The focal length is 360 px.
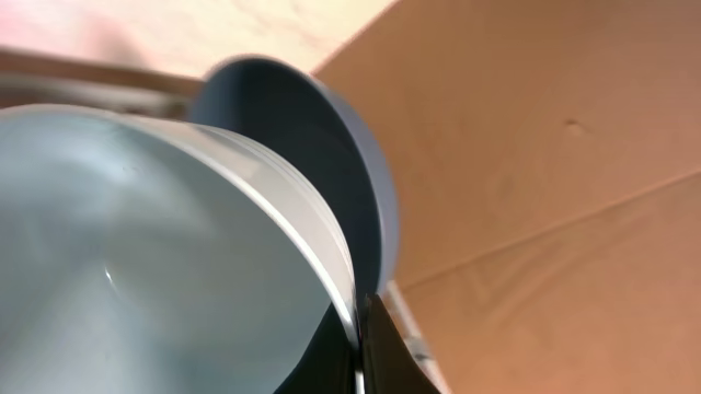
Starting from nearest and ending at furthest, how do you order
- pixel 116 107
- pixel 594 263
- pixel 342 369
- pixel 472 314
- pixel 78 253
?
pixel 342 369 < pixel 78 253 < pixel 116 107 < pixel 594 263 < pixel 472 314

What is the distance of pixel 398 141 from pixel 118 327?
19.45 inches

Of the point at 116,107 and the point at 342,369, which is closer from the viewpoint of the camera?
the point at 342,369

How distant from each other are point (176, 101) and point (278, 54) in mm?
259

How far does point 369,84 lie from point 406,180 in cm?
17.0

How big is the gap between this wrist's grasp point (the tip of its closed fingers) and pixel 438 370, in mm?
580

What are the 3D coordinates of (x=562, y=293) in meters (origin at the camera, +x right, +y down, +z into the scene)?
(0.298, 0.137, 0.489)

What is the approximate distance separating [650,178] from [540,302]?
8.28 inches

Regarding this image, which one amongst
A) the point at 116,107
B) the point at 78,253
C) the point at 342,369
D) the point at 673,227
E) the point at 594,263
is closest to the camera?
the point at 342,369

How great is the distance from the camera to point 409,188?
0.578 m

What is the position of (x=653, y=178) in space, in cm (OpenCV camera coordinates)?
(36.8, -2.0, 42.3)

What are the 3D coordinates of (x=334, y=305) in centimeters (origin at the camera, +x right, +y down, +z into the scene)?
(-0.3, 2.5, 8.0)

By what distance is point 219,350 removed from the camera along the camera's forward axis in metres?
0.141

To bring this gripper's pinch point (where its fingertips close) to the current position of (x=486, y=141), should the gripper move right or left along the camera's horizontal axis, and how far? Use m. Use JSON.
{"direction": "right", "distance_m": 0.201}

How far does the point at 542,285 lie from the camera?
0.500m

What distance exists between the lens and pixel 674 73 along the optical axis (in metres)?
0.401

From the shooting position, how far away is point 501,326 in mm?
535

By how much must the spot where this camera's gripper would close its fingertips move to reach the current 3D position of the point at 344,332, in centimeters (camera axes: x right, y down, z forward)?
(0.0, -0.7, -2.2)

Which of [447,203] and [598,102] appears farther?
[447,203]

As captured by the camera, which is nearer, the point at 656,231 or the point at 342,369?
the point at 342,369

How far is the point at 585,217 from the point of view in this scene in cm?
46.3

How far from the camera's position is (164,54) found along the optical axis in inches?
16.29

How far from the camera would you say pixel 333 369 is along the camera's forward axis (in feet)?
0.193

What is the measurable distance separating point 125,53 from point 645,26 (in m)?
0.588

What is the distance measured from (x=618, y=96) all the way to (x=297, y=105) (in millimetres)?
416

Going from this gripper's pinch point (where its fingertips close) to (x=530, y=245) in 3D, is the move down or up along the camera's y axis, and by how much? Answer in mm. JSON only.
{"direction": "down", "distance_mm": 37}

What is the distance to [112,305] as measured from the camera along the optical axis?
0.440 ft
